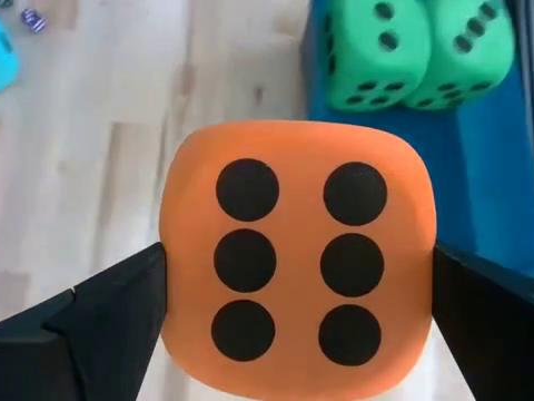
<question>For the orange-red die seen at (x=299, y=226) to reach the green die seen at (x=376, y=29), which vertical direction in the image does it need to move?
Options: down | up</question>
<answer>up</answer>
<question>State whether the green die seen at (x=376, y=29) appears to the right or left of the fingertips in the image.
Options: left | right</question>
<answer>right</answer>
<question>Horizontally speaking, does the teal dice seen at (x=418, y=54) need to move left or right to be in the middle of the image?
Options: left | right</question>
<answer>left</answer>
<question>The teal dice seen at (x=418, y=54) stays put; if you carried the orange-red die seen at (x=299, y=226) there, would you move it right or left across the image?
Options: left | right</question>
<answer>right</answer>
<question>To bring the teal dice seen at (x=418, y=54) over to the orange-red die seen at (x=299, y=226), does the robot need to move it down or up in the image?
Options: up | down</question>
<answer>down</answer>
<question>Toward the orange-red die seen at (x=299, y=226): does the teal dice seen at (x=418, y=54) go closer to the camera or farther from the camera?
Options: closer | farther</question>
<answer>closer</answer>
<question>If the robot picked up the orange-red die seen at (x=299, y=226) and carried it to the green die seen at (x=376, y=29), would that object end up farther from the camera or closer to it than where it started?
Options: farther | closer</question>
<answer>farther</answer>
